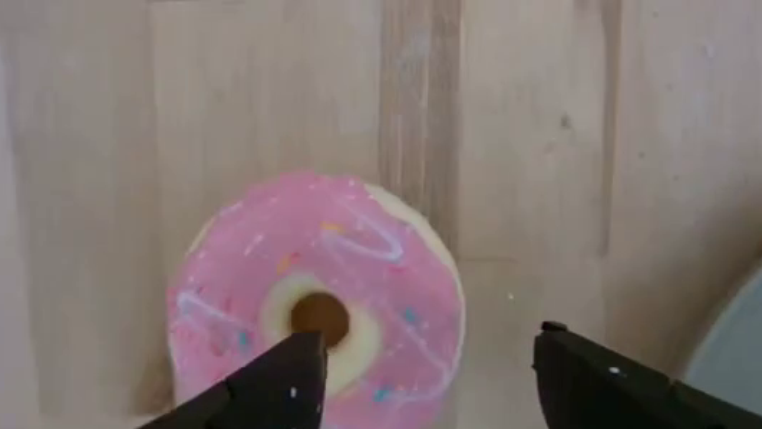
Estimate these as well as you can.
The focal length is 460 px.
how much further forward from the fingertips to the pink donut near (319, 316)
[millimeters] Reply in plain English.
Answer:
Looking down the gripper's axis, the fingertips are behind the pink donut near (319, 316) by 31 millimetres.
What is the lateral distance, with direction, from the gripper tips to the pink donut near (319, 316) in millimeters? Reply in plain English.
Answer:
The lateral move that lines the hand up with the pink donut near (319, 316) is 30 millimetres left.
